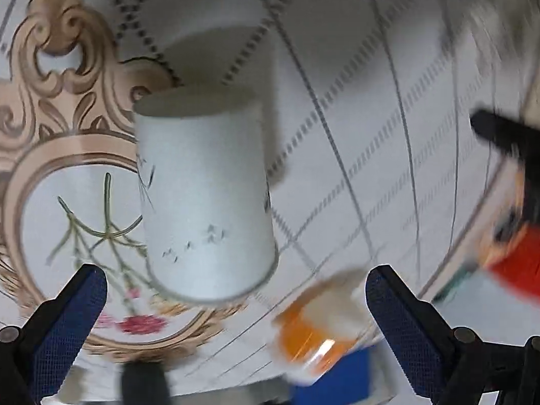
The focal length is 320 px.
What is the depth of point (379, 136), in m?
0.195
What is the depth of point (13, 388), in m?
0.043
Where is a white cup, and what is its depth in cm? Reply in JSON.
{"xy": [205, 203], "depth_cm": 11.7}
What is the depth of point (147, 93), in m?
0.144
